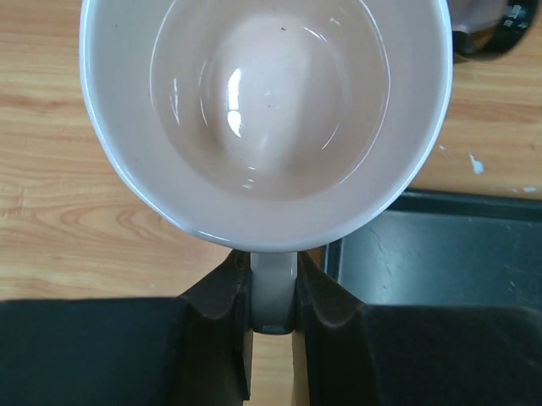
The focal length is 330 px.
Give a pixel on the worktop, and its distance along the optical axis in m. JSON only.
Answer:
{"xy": [77, 220], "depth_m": 0.242}

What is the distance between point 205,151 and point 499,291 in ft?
0.774

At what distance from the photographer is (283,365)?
24.3 centimetres

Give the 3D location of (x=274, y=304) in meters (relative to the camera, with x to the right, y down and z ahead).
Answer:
(0.000, 0.030, 0.103)

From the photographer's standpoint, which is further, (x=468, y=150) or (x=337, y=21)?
(x=468, y=150)

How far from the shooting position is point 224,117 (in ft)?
0.412

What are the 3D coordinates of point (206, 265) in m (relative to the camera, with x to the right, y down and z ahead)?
(-0.051, 0.043, 0.242)

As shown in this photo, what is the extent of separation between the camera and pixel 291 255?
4.01 inches

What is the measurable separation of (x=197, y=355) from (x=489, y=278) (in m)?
0.252

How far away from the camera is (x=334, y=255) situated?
0.235 m

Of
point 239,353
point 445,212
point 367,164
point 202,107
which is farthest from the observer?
point 445,212

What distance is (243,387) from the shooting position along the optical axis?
0.091 meters

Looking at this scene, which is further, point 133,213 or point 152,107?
point 133,213

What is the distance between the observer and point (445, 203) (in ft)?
0.716

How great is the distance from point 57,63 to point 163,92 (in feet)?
0.635

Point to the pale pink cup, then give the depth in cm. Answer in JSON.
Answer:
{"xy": [263, 111], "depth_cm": 12.7}

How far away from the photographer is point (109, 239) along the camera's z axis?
0.243 metres

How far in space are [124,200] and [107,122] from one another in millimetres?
177

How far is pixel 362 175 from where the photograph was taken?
0.098 metres
